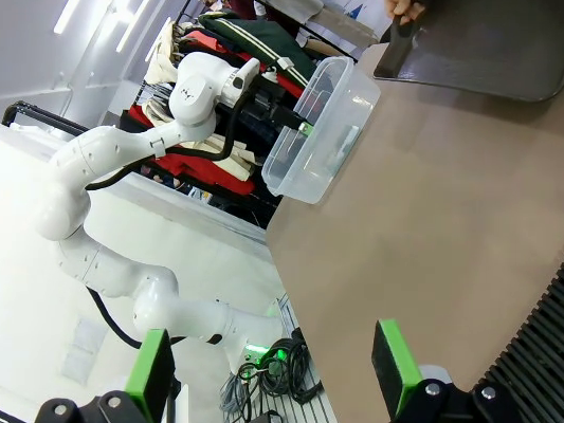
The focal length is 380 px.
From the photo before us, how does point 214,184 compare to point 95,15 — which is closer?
point 214,184

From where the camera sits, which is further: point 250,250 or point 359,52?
point 359,52

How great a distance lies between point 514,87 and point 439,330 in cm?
30.2

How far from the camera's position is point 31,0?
1917 mm

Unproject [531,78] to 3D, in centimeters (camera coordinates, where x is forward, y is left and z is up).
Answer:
(36.6, -29.6, 15.9)

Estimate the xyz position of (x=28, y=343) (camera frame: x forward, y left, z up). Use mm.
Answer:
(1947, 1610, -830)

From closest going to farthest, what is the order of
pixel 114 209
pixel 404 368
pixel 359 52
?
1. pixel 404 368
2. pixel 114 209
3. pixel 359 52

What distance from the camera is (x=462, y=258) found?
40.6cm

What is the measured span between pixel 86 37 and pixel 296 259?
3855mm

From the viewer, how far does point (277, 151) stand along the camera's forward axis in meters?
0.917

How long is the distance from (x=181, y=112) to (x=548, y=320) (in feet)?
2.474

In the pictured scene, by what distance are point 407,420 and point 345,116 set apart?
2.337ft

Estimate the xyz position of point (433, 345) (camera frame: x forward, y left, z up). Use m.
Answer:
(0.387, -0.171, -0.148)

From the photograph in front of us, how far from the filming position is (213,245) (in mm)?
2014

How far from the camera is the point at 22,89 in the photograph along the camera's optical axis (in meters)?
2.520

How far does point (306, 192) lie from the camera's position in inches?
31.33

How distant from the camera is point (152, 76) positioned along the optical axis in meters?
1.862

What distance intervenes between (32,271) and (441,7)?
221.6cm

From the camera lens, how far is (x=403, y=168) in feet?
1.952

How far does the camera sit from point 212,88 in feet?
2.574

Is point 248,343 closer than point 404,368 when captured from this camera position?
No

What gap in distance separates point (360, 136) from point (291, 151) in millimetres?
187

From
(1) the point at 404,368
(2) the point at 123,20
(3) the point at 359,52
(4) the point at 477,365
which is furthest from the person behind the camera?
(2) the point at 123,20
